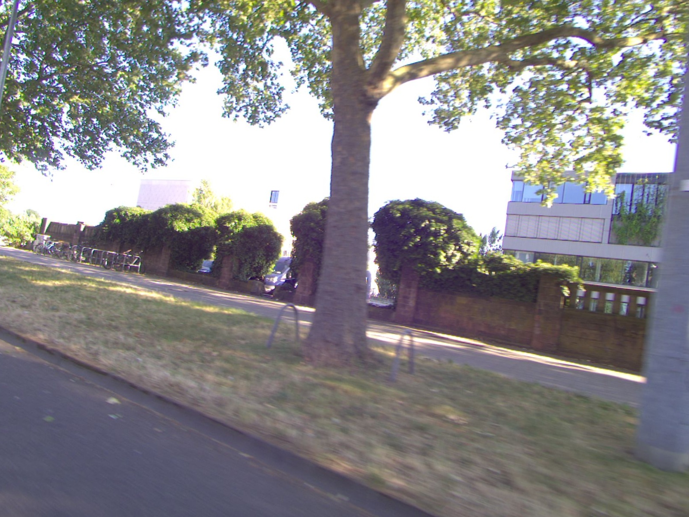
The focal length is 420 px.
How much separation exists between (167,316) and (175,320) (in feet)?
1.82

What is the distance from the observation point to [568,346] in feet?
42.1

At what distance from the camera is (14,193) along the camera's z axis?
4897 centimetres

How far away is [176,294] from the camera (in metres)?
14.7

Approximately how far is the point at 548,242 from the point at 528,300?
115 ft

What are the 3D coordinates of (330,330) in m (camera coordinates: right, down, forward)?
(-0.22, 1.04, 6.40)

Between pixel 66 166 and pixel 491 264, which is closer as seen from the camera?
pixel 491 264

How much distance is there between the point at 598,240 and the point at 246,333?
4406 centimetres

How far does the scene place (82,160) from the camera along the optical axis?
761 inches

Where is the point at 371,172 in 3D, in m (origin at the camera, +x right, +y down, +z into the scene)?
(0.44, -1.36, 6.99)

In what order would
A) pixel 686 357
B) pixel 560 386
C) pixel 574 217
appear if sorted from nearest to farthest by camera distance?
pixel 686 357 → pixel 560 386 → pixel 574 217

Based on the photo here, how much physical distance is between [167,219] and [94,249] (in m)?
8.07

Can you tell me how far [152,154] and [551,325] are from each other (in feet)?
56.0

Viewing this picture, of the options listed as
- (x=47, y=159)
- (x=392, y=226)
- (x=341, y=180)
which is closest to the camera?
(x=341, y=180)

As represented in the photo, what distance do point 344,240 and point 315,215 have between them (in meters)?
11.4

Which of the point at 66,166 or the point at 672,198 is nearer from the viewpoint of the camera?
the point at 672,198

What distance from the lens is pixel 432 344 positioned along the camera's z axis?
1134 cm

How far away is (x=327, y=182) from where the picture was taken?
672 centimetres

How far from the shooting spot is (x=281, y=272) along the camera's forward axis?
22.7 m

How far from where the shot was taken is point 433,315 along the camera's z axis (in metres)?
15.1

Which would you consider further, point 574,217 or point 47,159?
point 574,217

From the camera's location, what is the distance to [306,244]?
18.0 m

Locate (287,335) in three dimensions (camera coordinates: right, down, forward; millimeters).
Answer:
(-1172, 1518, 8627)
